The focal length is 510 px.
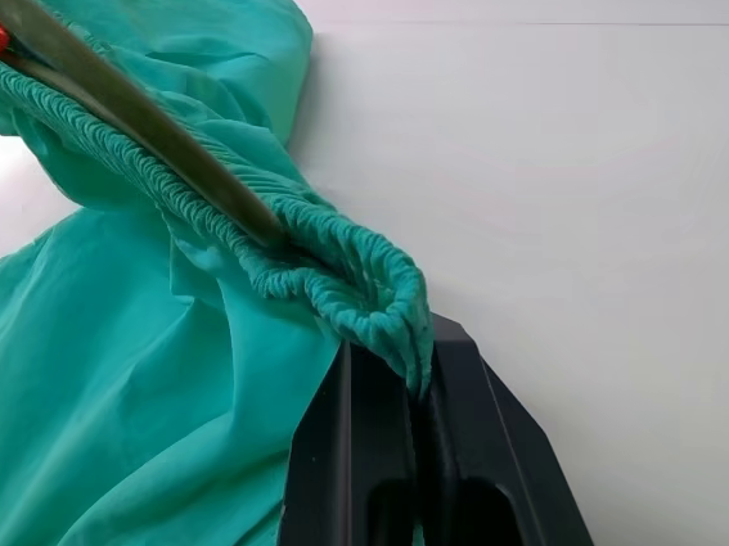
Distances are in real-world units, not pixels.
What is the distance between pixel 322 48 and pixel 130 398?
27.2cm

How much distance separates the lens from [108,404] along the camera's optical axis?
0.476 ft

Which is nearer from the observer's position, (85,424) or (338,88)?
(85,424)

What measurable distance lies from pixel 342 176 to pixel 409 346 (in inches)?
7.39

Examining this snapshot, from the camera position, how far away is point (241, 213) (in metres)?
0.077

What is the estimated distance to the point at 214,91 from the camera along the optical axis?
192mm

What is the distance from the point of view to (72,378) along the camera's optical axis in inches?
6.72

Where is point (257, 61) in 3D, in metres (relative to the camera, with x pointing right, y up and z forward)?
(-0.047, 0.094, 0.223)

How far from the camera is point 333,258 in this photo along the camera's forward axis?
0.252 ft

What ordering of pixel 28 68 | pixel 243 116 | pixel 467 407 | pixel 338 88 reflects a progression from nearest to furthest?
1. pixel 467 407
2. pixel 28 68
3. pixel 243 116
4. pixel 338 88

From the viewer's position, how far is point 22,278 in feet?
0.708

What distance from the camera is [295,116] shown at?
0.292 m

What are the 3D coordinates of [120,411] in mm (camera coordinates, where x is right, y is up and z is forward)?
(-70, -40, 141)

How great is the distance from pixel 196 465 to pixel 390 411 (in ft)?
0.222

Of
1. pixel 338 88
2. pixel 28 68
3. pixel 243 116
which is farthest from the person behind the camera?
pixel 338 88

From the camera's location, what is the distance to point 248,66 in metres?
0.217

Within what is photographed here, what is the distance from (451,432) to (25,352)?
0.585 feet

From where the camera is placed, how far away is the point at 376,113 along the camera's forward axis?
0.275 m

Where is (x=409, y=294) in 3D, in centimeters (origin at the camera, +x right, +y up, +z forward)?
(0.6, -0.3, 6.9)

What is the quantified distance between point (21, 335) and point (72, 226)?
0.051 m

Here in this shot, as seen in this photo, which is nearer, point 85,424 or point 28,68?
point 28,68

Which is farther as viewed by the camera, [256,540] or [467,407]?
[256,540]

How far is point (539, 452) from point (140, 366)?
12.2 cm
